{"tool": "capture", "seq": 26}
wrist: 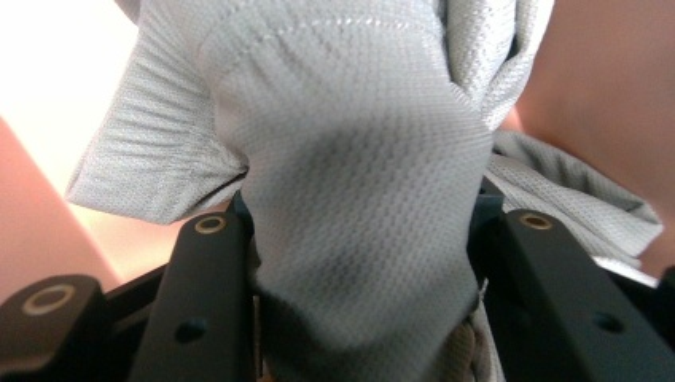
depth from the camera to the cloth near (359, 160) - 6.3 cm
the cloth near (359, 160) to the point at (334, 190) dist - 0.7 cm
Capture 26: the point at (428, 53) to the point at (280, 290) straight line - 5.8 cm
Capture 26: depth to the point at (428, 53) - 7.4 cm
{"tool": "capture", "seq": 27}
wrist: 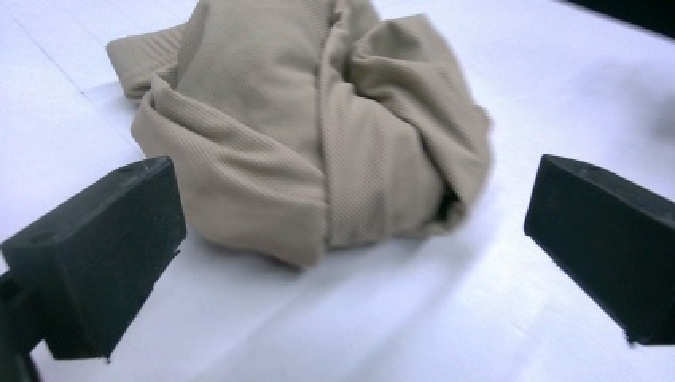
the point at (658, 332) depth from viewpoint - 6.5 cm
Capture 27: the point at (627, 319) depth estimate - 7.0 cm
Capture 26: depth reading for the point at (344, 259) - 6.5 cm
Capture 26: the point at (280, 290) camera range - 6.7 cm
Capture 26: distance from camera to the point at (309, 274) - 6.5 cm
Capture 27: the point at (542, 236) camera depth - 8.9 cm
